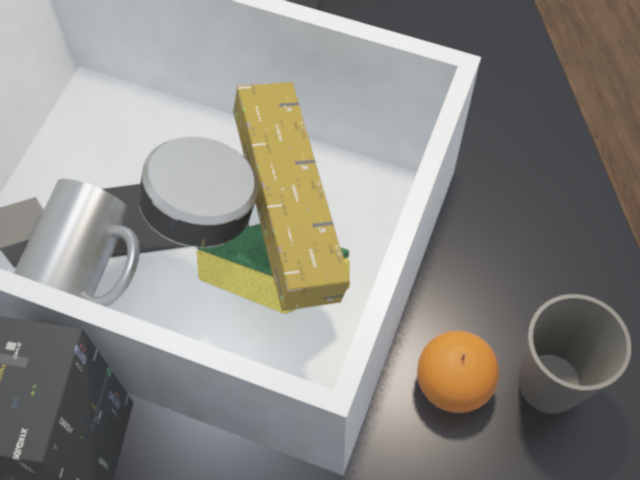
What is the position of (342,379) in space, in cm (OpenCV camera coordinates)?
(1.4, 8.9, 56.9)

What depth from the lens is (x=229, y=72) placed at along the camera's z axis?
0.803 m

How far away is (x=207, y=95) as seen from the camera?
2.792ft

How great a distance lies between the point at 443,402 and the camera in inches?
27.43

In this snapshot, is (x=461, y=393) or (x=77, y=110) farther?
(x=77, y=110)

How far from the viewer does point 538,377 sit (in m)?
0.664

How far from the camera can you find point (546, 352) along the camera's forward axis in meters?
0.745

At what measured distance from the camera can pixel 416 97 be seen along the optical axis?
73.4cm

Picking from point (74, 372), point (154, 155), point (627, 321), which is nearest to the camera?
point (74, 372)

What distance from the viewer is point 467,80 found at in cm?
67.4

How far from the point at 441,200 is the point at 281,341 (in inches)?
7.45

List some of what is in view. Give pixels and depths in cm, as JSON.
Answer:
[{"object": "box", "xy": [290, 197], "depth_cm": 64.8}, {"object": "can", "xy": [197, 191], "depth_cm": 63.4}]

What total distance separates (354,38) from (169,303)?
27.6 cm

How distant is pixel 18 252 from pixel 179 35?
0.235 metres

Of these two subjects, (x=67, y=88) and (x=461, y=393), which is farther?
(x=67, y=88)

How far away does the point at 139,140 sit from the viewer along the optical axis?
0.852m

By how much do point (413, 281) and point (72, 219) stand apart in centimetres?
29.3

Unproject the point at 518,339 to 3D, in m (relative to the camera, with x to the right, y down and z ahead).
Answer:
(0.169, 0.085, 0.760)
